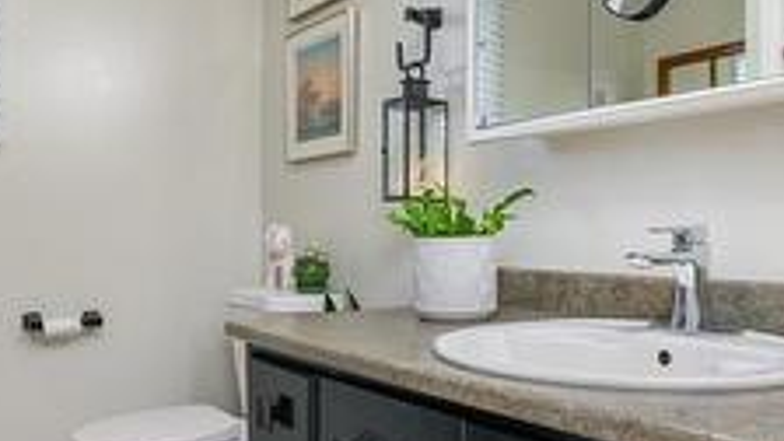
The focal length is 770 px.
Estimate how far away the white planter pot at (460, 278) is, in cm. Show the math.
Edge pixels: (412, 278), (499, 278)
True size: about 16.9 cm
Size in the image = 499 - 412 = 87 px
Depth = focal length * true size / size in the image = 770 * 16.9 / 87 = 149.6 cm
